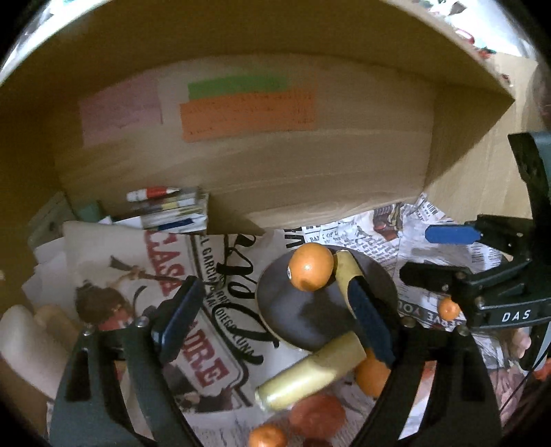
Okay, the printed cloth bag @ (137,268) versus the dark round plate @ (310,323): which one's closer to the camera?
The printed cloth bag.
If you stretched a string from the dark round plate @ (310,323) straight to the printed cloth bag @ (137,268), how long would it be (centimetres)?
21.9 centimetres.
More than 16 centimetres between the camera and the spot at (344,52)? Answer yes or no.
Yes.
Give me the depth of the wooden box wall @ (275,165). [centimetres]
33.4 centimetres.
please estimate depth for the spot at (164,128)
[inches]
10.1 inches.
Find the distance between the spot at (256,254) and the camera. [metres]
0.344 metres.
